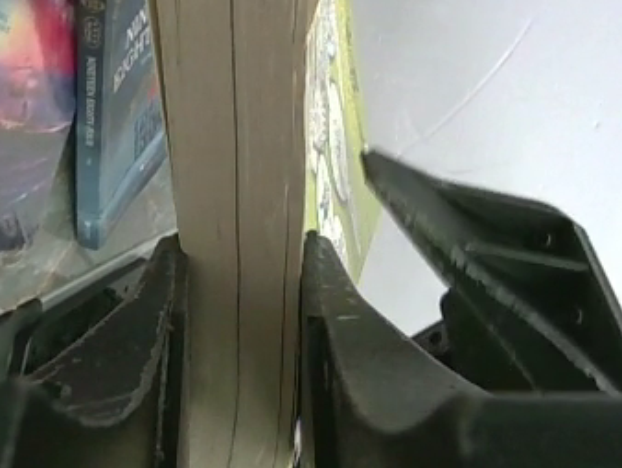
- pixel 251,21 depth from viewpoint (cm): 10.7
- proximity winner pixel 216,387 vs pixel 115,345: pixel 115,345
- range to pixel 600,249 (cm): 76.2
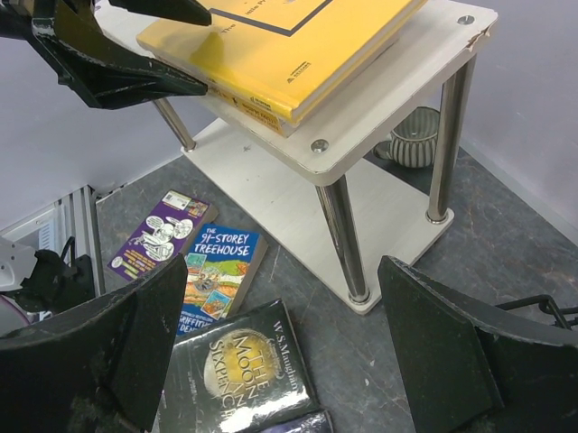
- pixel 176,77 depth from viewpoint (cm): 25.3
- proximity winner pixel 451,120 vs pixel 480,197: pixel 451,120
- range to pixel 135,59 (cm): 22.9
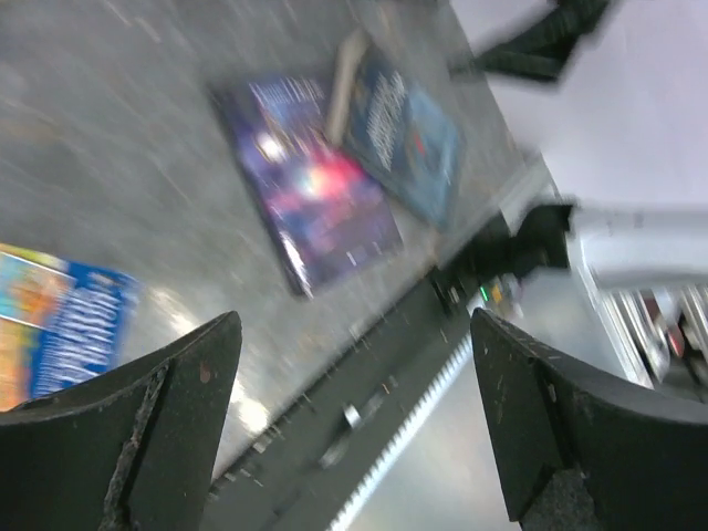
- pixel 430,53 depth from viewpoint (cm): 63.8
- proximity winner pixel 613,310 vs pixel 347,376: pixel 347,376
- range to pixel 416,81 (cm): 60.6
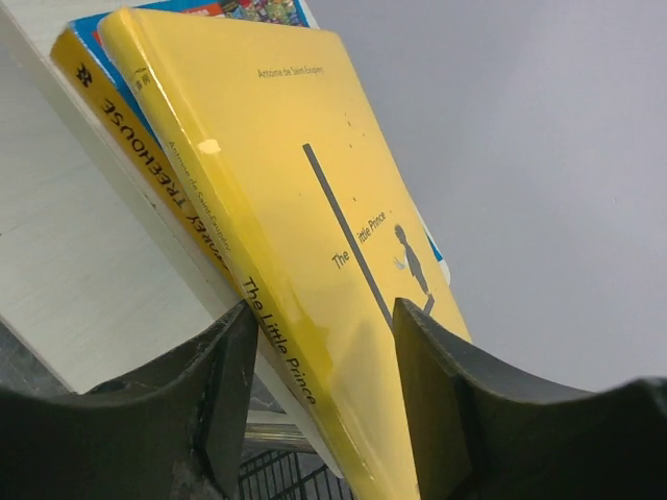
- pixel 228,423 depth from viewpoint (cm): 10.4
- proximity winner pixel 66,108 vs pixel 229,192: pixel 229,192
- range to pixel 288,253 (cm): 13.6
